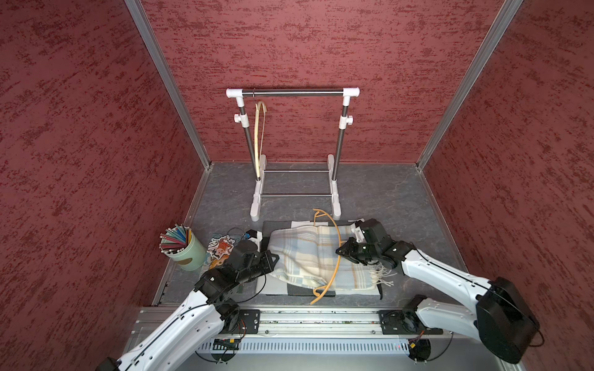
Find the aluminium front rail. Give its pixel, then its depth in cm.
(278, 323), 76.8 cm
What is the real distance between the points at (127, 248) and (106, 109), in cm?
42.1
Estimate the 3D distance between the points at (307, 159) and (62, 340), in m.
1.063
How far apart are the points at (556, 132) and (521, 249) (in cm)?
35.2
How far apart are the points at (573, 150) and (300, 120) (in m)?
0.877
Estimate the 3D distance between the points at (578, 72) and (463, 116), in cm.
39.9
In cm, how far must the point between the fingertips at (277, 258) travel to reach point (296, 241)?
11.3
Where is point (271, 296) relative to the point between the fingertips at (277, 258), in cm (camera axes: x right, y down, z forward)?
-2.4, 14.2, 1.5
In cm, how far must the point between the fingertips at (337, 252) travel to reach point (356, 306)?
19.3
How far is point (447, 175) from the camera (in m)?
1.053
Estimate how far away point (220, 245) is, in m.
0.924
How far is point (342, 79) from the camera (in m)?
0.910
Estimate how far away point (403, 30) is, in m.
0.777
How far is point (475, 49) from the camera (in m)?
0.828
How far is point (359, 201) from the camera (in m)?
1.080
